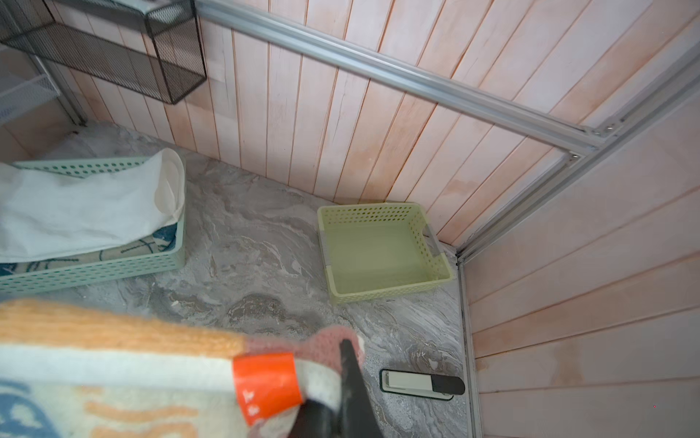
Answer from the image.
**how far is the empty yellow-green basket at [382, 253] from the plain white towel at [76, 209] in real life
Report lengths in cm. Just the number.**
68

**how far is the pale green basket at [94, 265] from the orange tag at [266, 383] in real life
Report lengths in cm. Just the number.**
55

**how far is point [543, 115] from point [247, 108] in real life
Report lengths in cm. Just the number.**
60

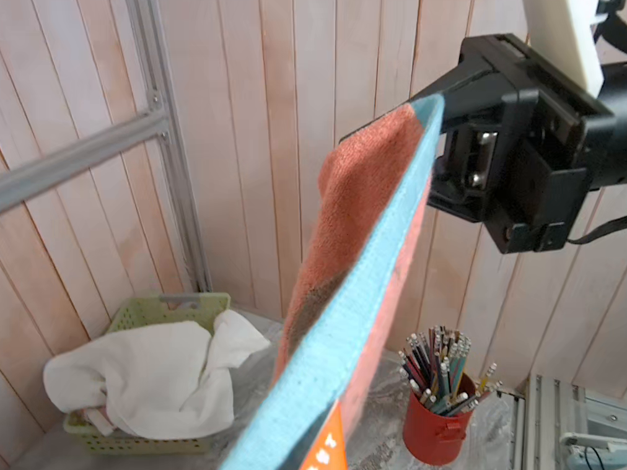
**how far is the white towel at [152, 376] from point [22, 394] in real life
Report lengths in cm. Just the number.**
21

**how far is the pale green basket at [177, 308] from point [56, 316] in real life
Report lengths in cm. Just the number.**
21

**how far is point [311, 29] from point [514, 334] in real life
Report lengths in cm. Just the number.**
59

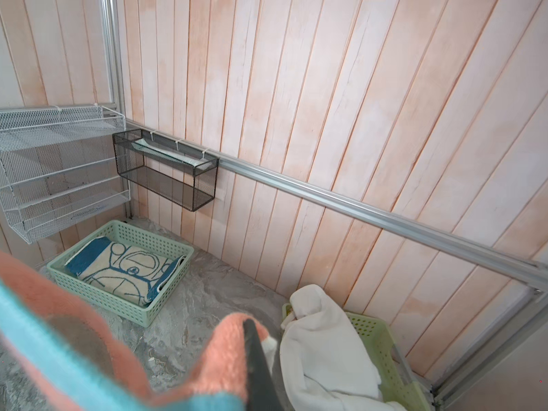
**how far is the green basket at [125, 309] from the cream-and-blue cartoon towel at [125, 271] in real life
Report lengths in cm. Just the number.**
15

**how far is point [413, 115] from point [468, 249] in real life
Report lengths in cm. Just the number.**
28

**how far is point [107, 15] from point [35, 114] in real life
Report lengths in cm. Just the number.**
36

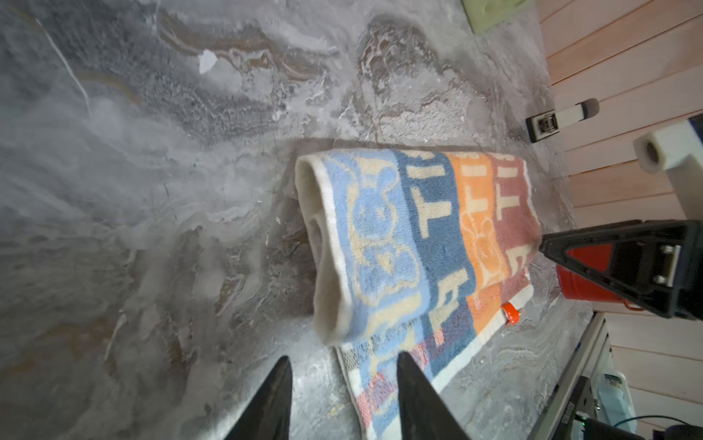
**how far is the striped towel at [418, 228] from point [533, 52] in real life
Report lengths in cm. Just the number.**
49

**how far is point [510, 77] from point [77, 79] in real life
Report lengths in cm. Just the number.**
46

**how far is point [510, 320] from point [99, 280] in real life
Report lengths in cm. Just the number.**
30

